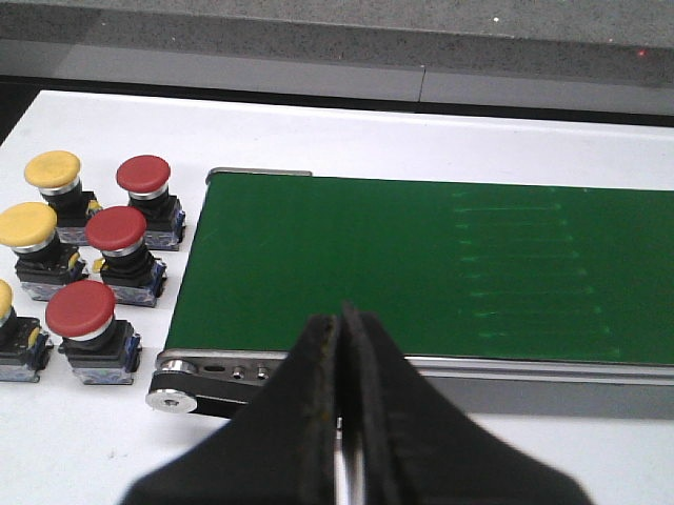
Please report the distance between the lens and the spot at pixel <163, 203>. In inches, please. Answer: 15.5
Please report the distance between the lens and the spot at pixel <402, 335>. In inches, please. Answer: 12.0
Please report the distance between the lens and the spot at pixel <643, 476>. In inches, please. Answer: 12.7
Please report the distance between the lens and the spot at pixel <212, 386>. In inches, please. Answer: 11.1
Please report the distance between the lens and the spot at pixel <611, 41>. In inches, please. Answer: 19.7
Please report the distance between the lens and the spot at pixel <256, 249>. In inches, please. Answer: 13.5
